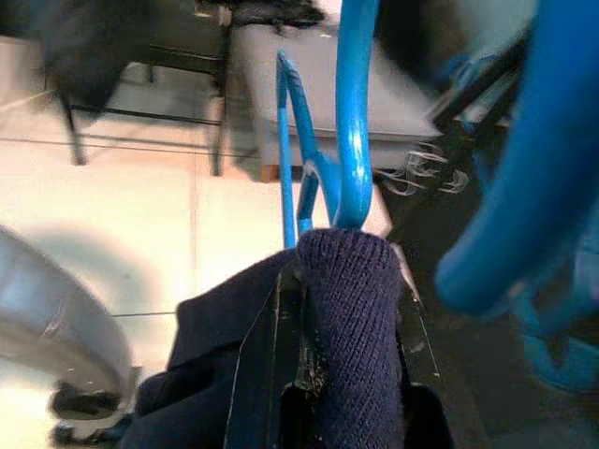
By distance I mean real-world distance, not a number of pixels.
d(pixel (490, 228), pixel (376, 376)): 4.1 cm.
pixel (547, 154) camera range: 6.8 cm.
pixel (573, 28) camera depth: 6.5 cm.
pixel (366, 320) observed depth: 6.5 cm.
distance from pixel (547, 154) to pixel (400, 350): 4.5 cm.
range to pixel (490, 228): 8.1 cm.
